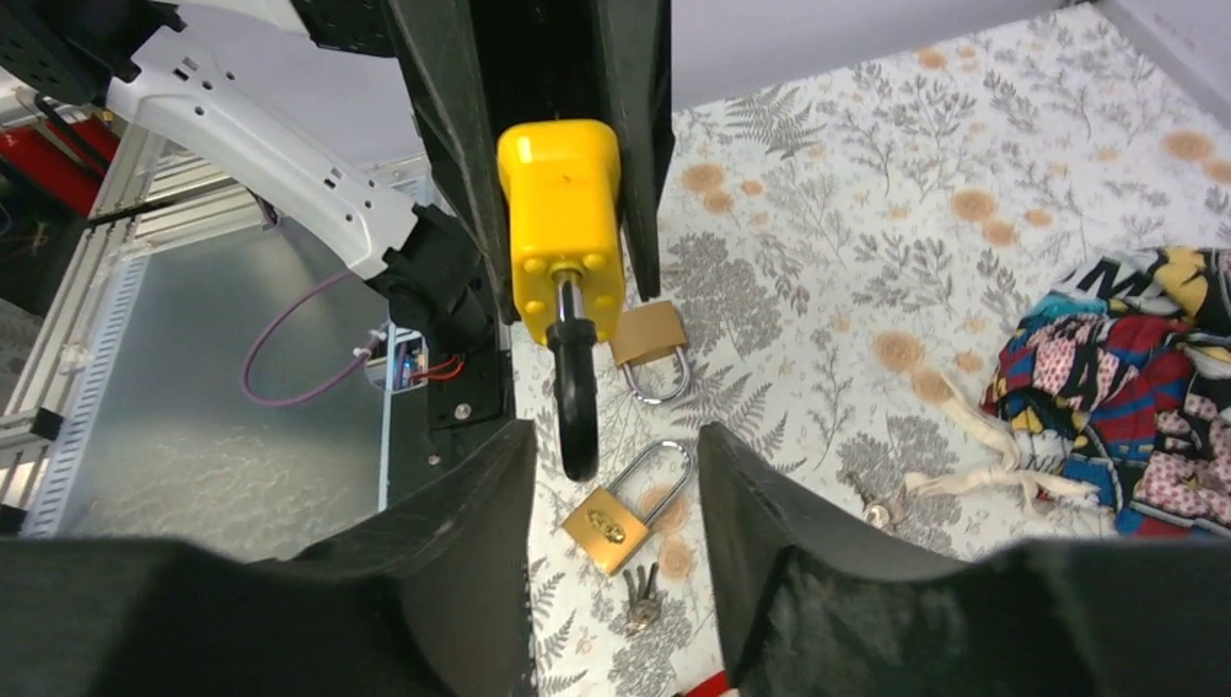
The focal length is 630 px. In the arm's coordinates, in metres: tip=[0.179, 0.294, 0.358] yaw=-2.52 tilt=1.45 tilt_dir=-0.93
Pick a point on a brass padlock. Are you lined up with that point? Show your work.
Brass padlock: pixel (604, 526)
Spot straight below the gripper: (618, 432)
Error right in the picture: about -0.075 m
Error up in the picture: about 0.088 m (measured in the arm's xy plane; from this camera angle, the point appears below the landing spot)
Picture right, in the arm's axes = (cos(yaw), sin(yaw)) = (cos(-2.52), sin(-2.52)) = (-0.813, -0.582)
Picture up, in the arm's axes = (-sin(yaw), cos(yaw)) = (0.582, -0.813)
Move = error right * picture right + error up * picture up = -0.075 * (-0.813, -0.582) + 0.088 * (0.582, -0.813) = (0.112, -0.028) m
Target = tip + move = (0.179, 0.294) + (0.112, -0.028) = (0.291, 0.266) m
Length of the move = sqrt(0.112^2 + (-0.028)^2) = 0.115 m
Lined up (within 0.02 m)? 0.115 >= 0.02, so no
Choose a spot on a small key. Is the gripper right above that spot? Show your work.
Small key: pixel (643, 594)
Spot straight below the gripper: (618, 432)
Error right in the picture: about -0.048 m (measured in the arm's xy plane; from this camera angle, the point appears right of the landing spot)
Error up in the picture: about 0.039 m (measured in the arm's xy plane; from this camera angle, the point appears below the landing spot)
Picture right, in the arm's axes = (cos(yaw), sin(yaw)) = (cos(-2.52), sin(-2.52)) = (-0.813, -0.582)
Picture up, in the arm's axes = (-sin(yaw), cos(yaw)) = (0.582, -0.813)
Move = error right * picture right + error up * picture up = -0.048 * (-0.813, -0.582) + 0.039 * (0.582, -0.813) = (0.062, -0.004) m
Target = tip + move = (0.179, 0.294) + (0.062, -0.004) = (0.241, 0.290) m
Length of the move = sqrt(0.062^2 + (-0.004)^2) = 0.062 m
Lined up (within 0.02 m)? 0.062 >= 0.02, so no
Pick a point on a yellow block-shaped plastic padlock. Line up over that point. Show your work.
Yellow block-shaped plastic padlock: pixel (558, 156)
Spot straight below the gripper: (618, 432)
Error right in the picture: about -0.004 m
Error up in the picture: about 0.046 m
Picture right, in the arm's axes = (cos(yaw), sin(yaw)) = (cos(-2.52), sin(-2.52)) = (-0.813, -0.582)
Picture up, in the arm's axes = (-sin(yaw), cos(yaw)) = (0.582, -0.813)
Move = error right * picture right + error up * picture up = -0.004 * (-0.813, -0.582) + 0.046 * (0.582, -0.813) = (0.030, -0.035) m
Target = tip + move = (0.179, 0.294) + (0.030, -0.035) = (0.209, 0.259) m
Length of the move = sqrt(0.030^2 + (-0.035)^2) = 0.046 m
Already lined up (within 0.02 m)? 0.046 >= 0.02, so no
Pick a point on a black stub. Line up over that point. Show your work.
Black stub: pixel (365, 32)
Spot straight below the gripper: (618, 432)
Error right in the picture: about -0.112 m
Error up in the picture: about 0.204 m
Picture right, in the arm's axes = (cos(yaw), sin(yaw)) = (cos(-2.52), sin(-2.52)) = (-0.813, -0.582)
Picture up, in the arm's axes = (-sin(yaw), cos(yaw)) = (0.582, -0.813)
Move = error right * picture right + error up * picture up = -0.112 * (-0.813, -0.582) + 0.204 * (0.582, -0.813) = (0.210, -0.101) m
Target = tip + move = (0.179, 0.294) + (0.210, -0.101) = (0.389, 0.193) m
Length of the move = sqrt(0.210^2 + (-0.101)^2) = 0.233 m
Already lined up (within 0.02 m)? 0.233 >= 0.02, so no
